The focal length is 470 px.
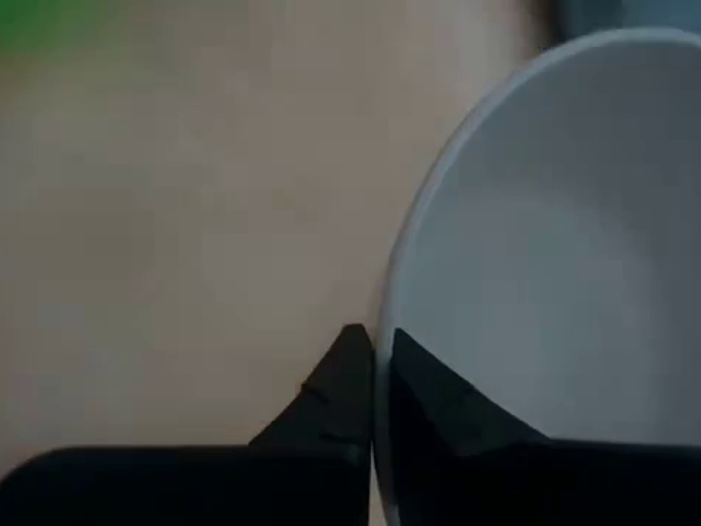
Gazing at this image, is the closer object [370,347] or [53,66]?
[370,347]

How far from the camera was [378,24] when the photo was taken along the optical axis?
0.34 m

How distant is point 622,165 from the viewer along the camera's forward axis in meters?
0.15

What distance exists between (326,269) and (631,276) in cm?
14.9

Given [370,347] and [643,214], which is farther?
[643,214]

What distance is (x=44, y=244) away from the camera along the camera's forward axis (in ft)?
0.74

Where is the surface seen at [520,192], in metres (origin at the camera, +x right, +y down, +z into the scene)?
(0.048, -0.020, 0.139)

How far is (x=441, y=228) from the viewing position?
0.420ft

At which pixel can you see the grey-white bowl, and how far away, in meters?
(596,250), 0.154 meters

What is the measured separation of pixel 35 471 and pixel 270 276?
0.724 feet

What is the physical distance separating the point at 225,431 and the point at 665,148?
207 mm

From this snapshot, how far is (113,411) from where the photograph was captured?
0.21m

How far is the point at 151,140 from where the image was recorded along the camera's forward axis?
0.26 m

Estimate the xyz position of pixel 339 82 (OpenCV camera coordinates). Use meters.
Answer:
(-0.008, -0.118, 0.311)

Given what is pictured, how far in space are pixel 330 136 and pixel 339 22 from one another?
0.09 meters

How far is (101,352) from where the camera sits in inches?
8.60

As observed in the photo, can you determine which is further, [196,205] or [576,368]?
[196,205]

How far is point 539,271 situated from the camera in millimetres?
147
